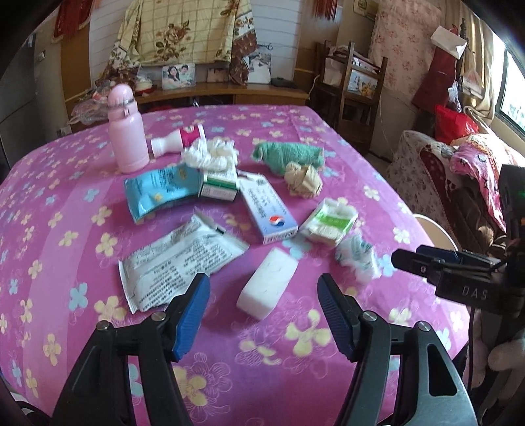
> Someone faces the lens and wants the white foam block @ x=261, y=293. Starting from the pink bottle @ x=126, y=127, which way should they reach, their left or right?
left
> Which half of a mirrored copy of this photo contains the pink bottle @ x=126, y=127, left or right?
right
